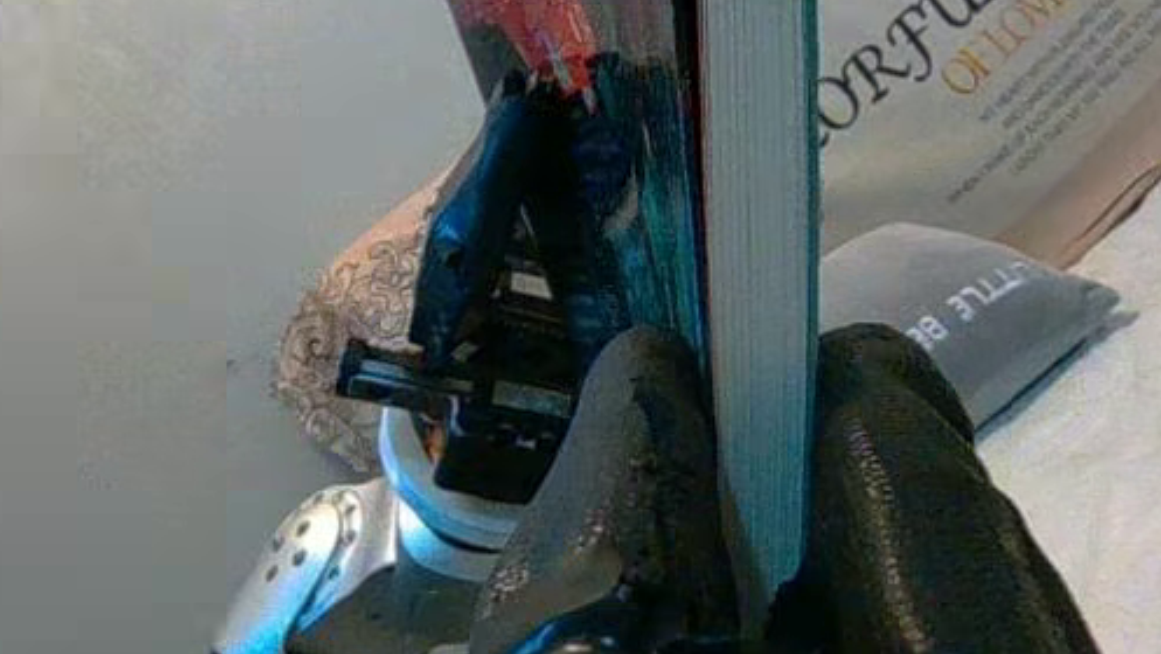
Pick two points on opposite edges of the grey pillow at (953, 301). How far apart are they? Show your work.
Physical span ≈ 20.2 cm
Endpoints: (852, 239), (1053, 362)
Span in the image = √((1053 − 852)² + (362 − 239)²) = 236 px
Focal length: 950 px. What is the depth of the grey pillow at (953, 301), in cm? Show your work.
Distance = focal length × physical span / span in the image = 950 × 20.2 / 236 = 81.3 cm
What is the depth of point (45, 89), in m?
0.988
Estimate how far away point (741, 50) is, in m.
0.068
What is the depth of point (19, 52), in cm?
98.4
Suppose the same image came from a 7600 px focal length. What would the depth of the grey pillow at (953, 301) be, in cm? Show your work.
Distance = focal length × physical span / span in the image = 7600 × 20.2 / 236 = 650.5 cm
